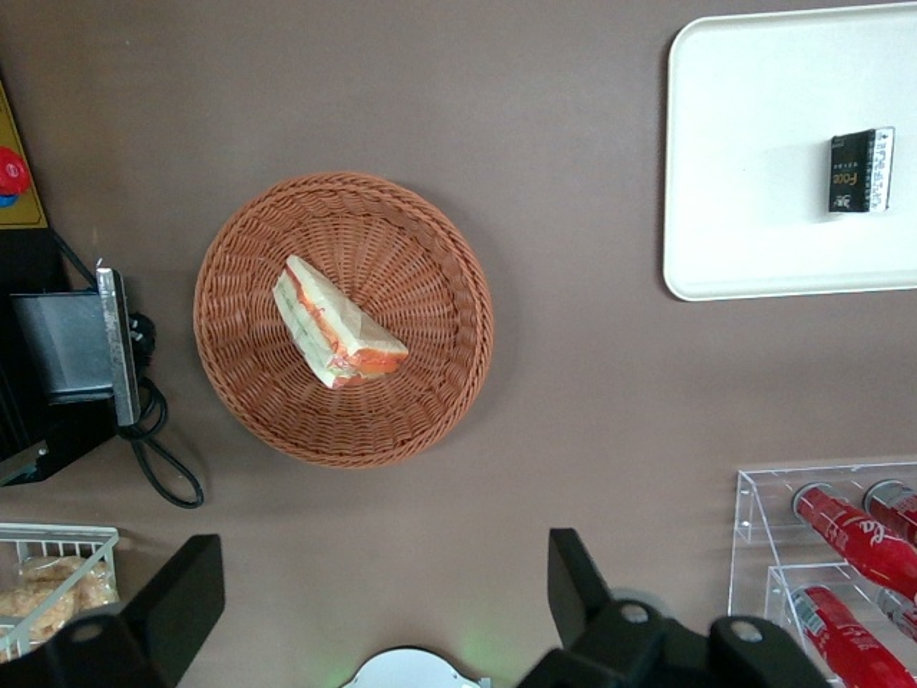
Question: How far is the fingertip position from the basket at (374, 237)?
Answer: Close to 435 millimetres.

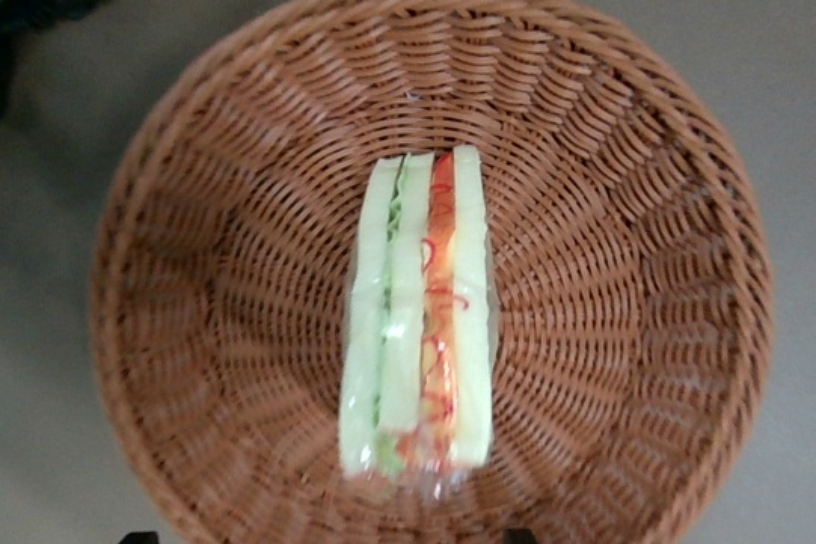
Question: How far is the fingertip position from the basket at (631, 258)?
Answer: Close to 195 millimetres.

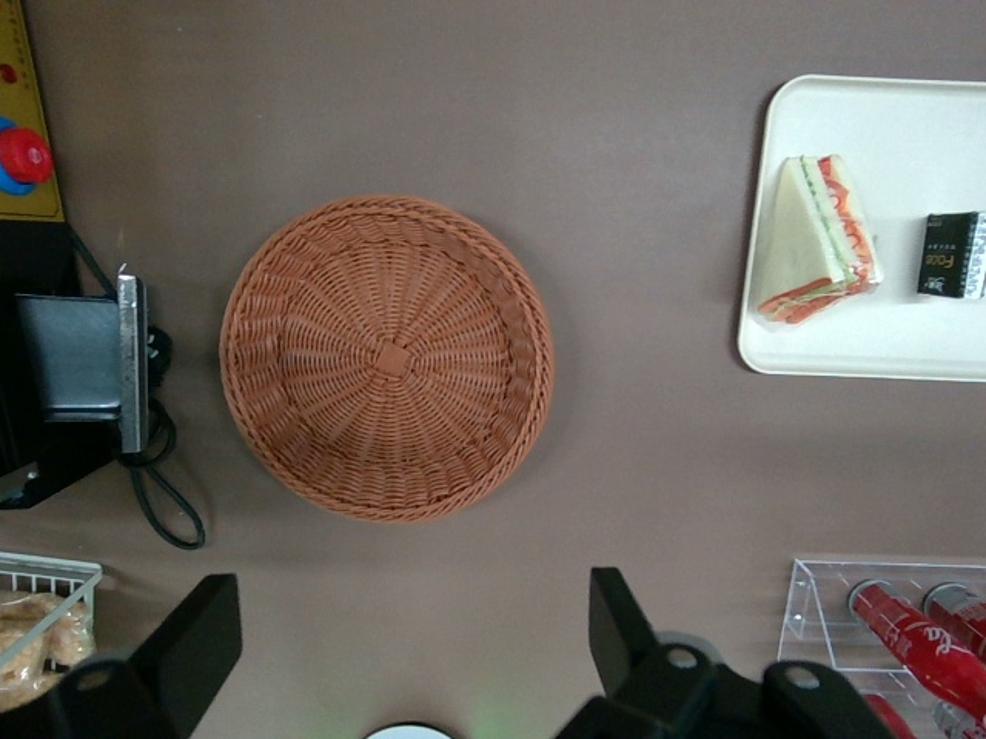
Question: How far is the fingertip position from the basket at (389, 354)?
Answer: Close to 421 millimetres.

